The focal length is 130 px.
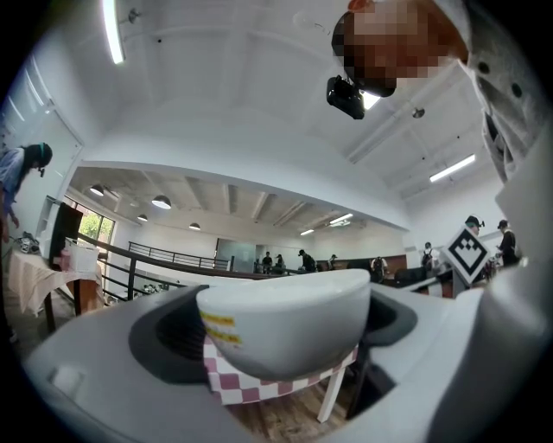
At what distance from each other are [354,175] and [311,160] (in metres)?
1.178

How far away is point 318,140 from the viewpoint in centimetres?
246.6

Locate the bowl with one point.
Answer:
[285,330]

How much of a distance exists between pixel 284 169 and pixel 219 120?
1423 mm

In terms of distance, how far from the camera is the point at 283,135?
7.026 feet

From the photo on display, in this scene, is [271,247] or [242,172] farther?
[271,247]

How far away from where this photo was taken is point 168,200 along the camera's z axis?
2707 millimetres

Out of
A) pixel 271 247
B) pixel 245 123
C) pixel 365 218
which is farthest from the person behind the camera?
pixel 271 247

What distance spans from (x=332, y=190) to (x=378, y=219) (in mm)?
1509

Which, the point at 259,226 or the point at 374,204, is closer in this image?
the point at 374,204

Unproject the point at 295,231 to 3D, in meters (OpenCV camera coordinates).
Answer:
(0.979, 0.567, 7.060)

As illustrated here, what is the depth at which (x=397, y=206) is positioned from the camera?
10.179ft

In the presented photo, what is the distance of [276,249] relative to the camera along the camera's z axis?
646.3 cm

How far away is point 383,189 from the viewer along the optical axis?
9.744ft

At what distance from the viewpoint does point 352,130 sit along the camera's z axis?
6.977 ft

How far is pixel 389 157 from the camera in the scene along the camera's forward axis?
2.440m

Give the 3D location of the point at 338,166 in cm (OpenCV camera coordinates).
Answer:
(124.6, -113.1, 244.5)

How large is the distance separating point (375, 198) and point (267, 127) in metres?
2.856
